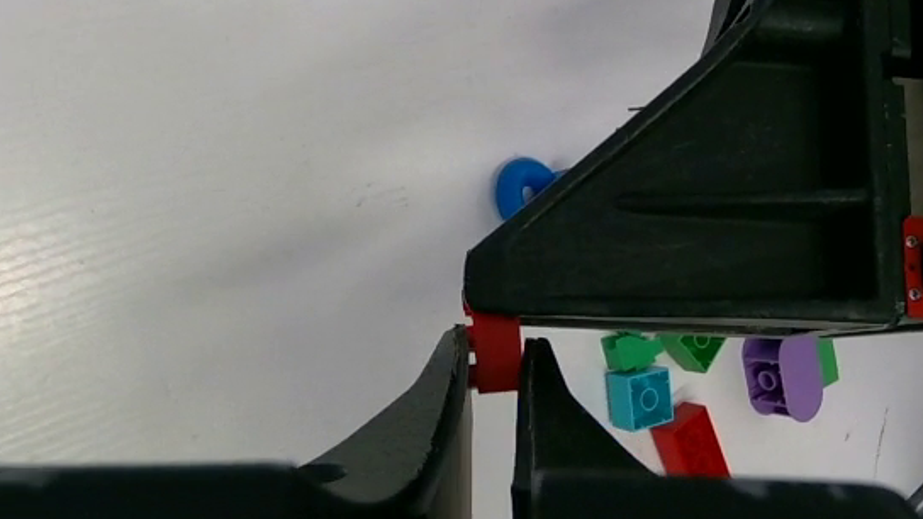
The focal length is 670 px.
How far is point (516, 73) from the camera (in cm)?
36.8
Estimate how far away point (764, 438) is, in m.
0.466
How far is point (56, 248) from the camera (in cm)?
25.7
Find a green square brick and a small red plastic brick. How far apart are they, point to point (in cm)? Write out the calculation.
Green square brick: pixel (630, 351), depth ≈ 38.7 cm
Small red plastic brick: pixel (688, 441), depth ≈ 40.0 cm
Offset across the image ≈ 6.7 cm
Depth offset = 40.0 - 38.7 = 1.3 cm
Straight-line distance = sqrt(offset across the image^2 + depth offset^2) = sqrt(6.7^2 + 1.3^2) = 6.8 cm
